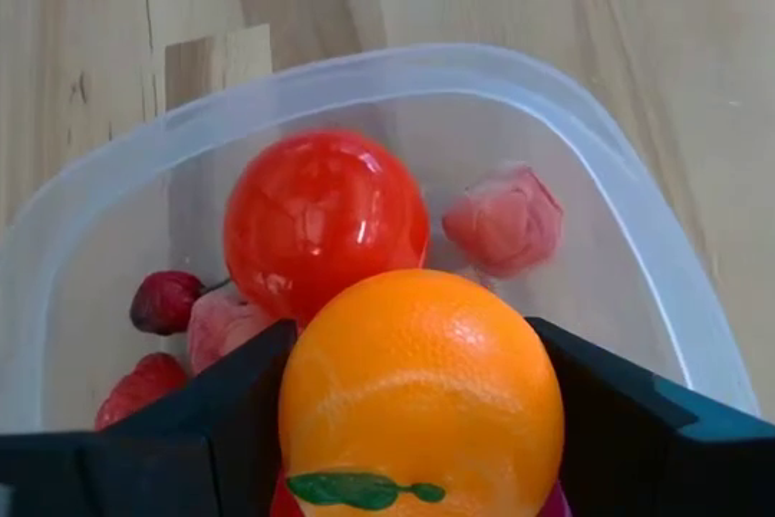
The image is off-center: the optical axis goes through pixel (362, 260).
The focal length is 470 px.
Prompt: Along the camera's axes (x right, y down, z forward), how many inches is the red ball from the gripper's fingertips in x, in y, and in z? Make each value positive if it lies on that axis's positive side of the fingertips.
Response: (-0.8, -1.1, -0.3)

